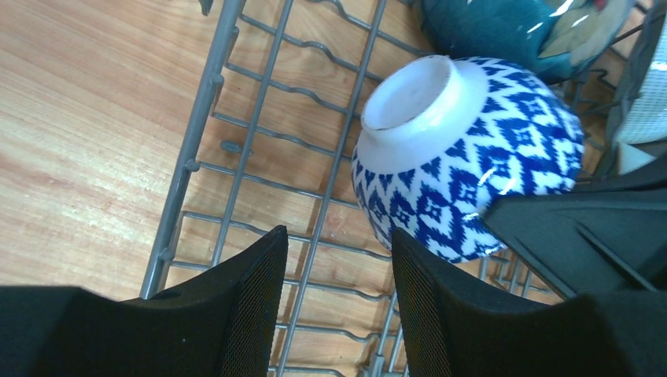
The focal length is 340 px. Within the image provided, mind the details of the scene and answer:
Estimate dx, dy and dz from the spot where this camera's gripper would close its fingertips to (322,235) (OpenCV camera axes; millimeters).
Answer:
(-11, 11, 79)

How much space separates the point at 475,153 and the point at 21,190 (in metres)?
0.214

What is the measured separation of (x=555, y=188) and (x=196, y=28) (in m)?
0.196

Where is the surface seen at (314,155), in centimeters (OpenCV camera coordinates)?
(-1.6, -2.4, 22.1)

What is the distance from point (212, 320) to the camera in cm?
6.2

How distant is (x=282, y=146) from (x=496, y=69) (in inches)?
4.94

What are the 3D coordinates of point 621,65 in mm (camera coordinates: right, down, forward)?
(264, -118, 314)

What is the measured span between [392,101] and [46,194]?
7.04 inches

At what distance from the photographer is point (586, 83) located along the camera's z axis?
301 millimetres

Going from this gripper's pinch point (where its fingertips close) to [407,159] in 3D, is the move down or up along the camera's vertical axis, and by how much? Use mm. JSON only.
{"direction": "up", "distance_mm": 32}

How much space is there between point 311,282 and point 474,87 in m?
0.155

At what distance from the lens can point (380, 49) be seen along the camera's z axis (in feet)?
0.754

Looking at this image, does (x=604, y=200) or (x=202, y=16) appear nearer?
(x=604, y=200)

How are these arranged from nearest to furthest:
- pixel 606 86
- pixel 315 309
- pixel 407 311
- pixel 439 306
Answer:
pixel 439 306 < pixel 407 311 < pixel 315 309 < pixel 606 86

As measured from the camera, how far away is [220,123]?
0.647ft

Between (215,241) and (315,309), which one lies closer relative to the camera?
(215,241)

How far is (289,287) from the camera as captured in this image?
0.729 ft

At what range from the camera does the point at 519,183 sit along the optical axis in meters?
0.131

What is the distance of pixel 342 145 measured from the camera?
0.224m

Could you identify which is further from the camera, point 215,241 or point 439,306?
point 215,241

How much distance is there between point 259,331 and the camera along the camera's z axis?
0.316ft

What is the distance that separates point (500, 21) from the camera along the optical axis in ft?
0.561

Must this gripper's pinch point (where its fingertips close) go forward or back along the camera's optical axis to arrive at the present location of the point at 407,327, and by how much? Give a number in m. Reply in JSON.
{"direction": "back", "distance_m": 0.040}

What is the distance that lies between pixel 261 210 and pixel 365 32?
136 millimetres

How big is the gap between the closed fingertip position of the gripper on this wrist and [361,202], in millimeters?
35

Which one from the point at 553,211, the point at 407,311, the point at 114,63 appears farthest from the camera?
the point at 114,63

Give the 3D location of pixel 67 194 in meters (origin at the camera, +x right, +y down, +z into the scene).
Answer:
(-0.141, 0.001, 0.173)
